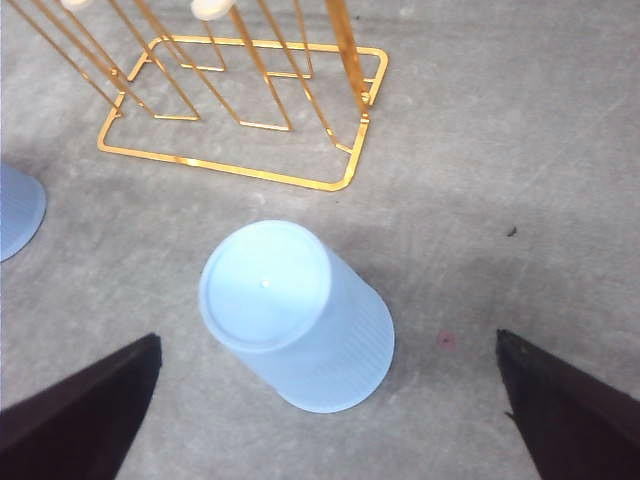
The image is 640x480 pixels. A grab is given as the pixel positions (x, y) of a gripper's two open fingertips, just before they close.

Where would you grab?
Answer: [[240, 387], [357, 251]]

